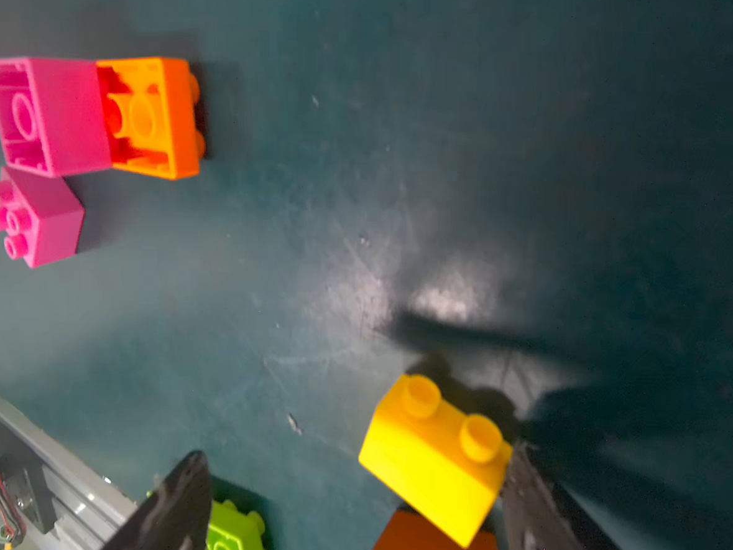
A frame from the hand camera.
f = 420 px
Query: What distance is the yellow brick at <439, 454> from the camera at? In centimetres, please.
Result: 9.7 centimetres.
Query: How far is the yellow brick at <439, 454> displaced sideways from the gripper fingers? In centimetres, please.
Result: Right by 2.0 centimetres.
